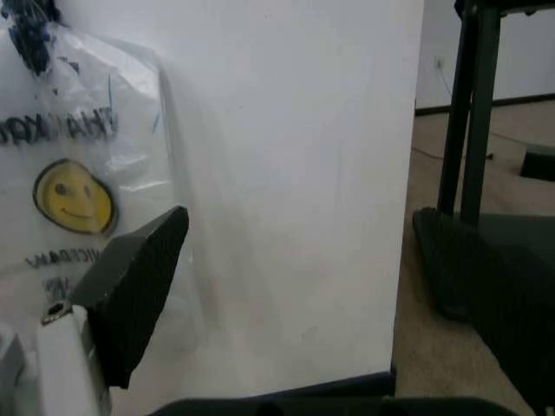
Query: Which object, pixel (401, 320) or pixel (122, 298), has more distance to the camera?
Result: pixel (401, 320)
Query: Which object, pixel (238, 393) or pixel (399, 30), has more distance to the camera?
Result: pixel (238, 393)
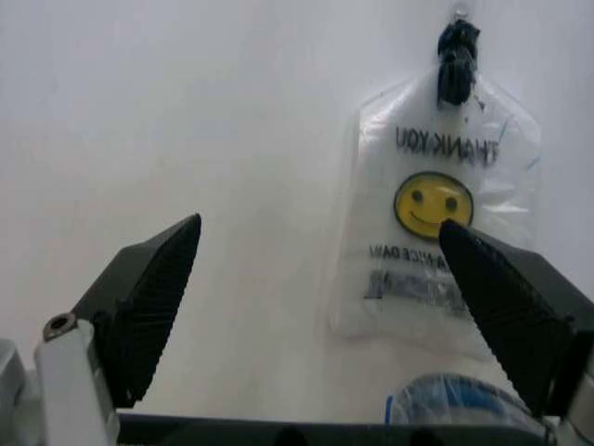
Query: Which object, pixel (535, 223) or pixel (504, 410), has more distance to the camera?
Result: pixel (535, 223)
